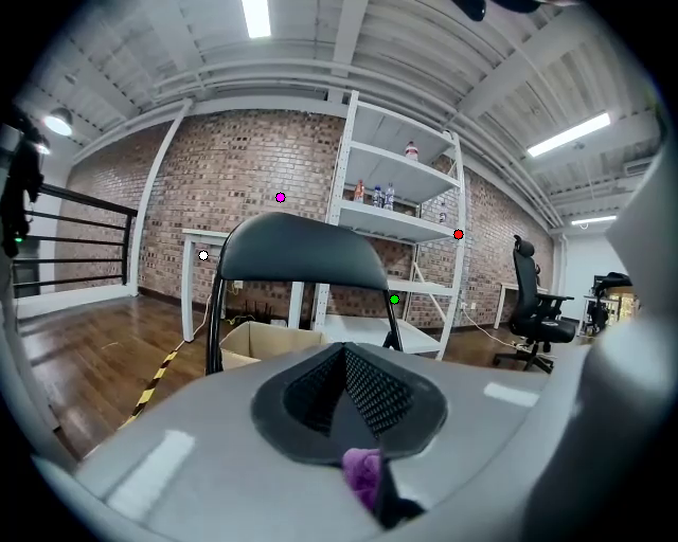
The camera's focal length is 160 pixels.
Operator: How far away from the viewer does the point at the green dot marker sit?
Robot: 1.59 meters.
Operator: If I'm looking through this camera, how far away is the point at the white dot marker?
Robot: 1.28 meters.
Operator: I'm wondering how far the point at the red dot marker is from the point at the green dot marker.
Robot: 0.87 meters.
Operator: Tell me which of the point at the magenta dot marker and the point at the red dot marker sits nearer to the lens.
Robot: The point at the red dot marker.
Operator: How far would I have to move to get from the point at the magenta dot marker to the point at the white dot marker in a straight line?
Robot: 0.95 meters.
